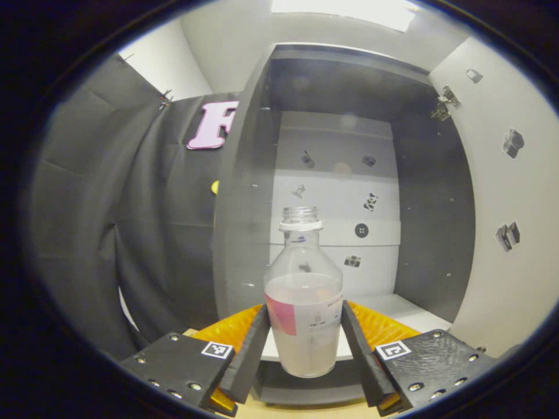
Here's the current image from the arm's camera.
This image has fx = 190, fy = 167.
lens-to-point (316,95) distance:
42.9 centimeters.
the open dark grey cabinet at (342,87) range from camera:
36.3 centimeters.
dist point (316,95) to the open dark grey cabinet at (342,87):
8.6 centimeters.
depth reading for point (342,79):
32.6 centimeters.
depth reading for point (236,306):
19.6 centimeters.
